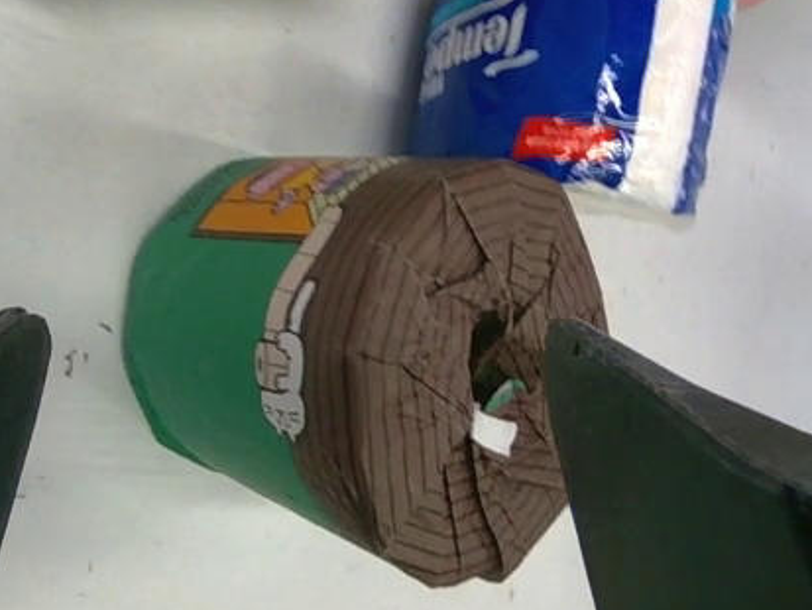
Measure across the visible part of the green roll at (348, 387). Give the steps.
Actual span ≈ 9.9 cm
Endpoints: (320, 524), (396, 160)
Span in pixels = √((396 − 320)² + (524 − 160)²) = 372 px
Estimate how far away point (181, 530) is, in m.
0.309
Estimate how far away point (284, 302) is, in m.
0.218
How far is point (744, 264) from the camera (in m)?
0.548
